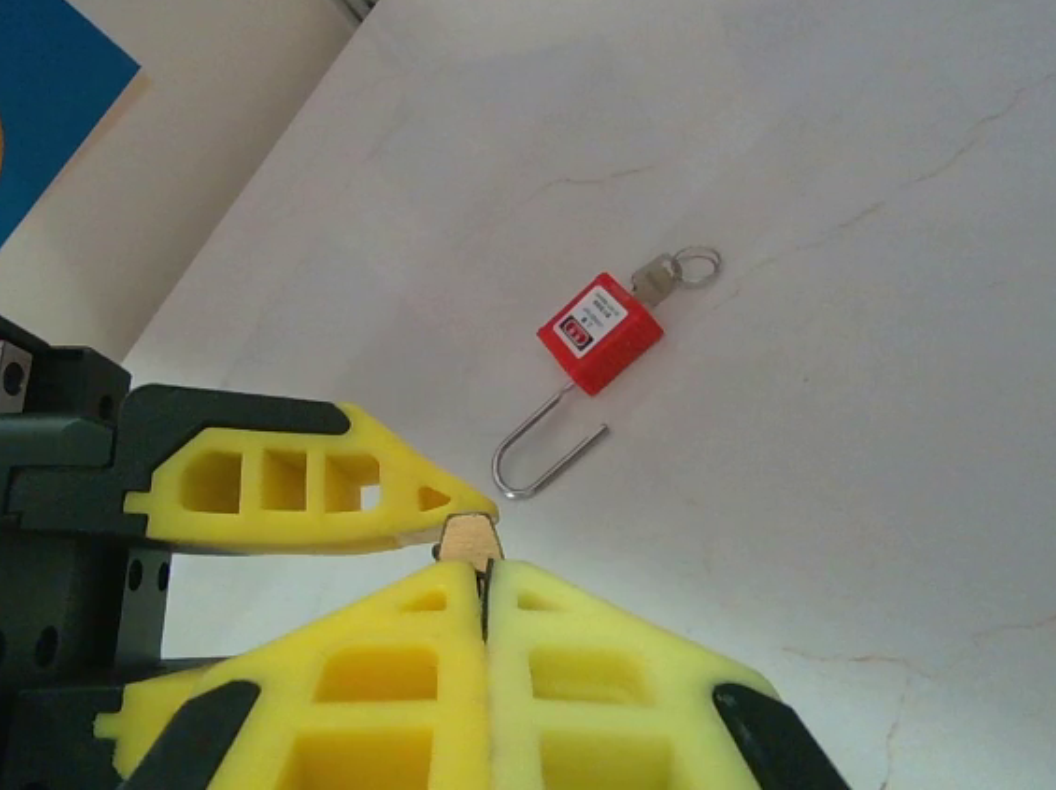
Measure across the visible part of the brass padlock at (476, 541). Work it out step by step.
Physical span ≈ 1.0 cm
Edge pixels: (443, 532), (500, 549)
Span in the image = √((500 − 443)² + (549 − 532)²) = 59 px
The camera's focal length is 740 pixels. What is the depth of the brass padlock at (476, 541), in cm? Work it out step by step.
Distance = focal length × physical span / span in the image = 740 × 1.0 / 59 = 12.5 cm
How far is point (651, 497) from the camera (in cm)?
29.5
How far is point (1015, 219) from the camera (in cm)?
26.9
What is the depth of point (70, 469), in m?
0.12
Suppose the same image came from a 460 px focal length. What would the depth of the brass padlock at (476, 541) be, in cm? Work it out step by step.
Distance = focal length × physical span / span in the image = 460 × 1.0 / 59 = 7.8 cm
